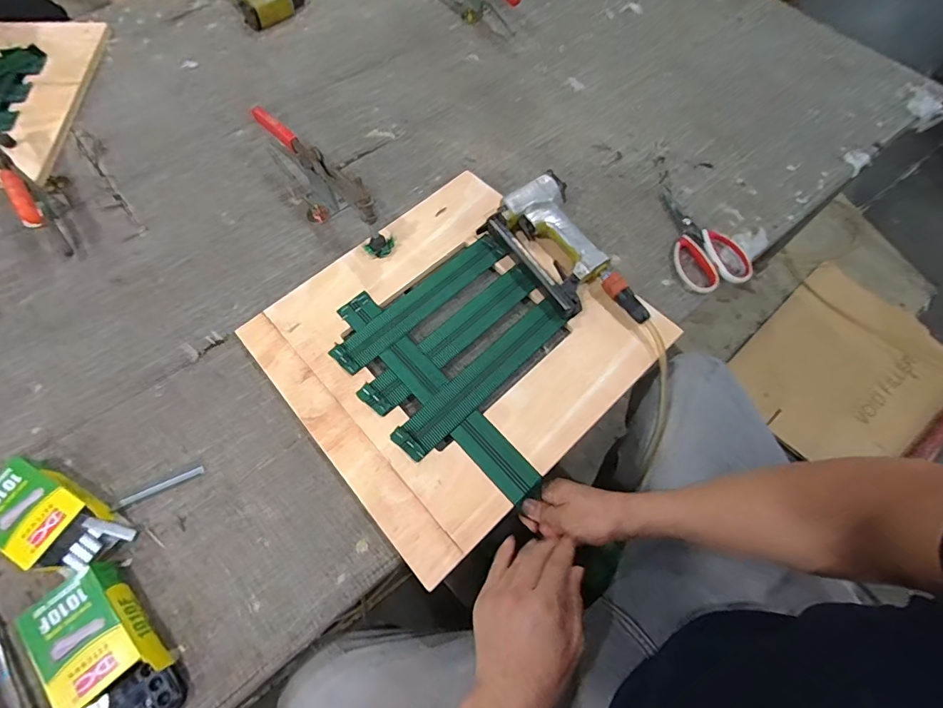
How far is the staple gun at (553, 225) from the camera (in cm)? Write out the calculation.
Edges: (489, 216), (648, 320)
Actual size across the view: about 25.9 cm
Size in the image = sqrt((648 - 489)^2 + (320 - 216)^2) = 190 px
Focal length: about 450 px
Distance = focal length * actual size / size in the image = 450 * 25.9 / 190 = 61.3 cm
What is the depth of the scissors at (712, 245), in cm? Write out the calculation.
Edges: (660, 199), (754, 271)
Actual size across the view: about 17.4 cm
Size in the image = sqrt((754 - 660)^2 + (271 - 199)^2) = 118 px
Distance = focal length * actual size / size in the image = 450 * 17.4 / 118 = 66.4 cm
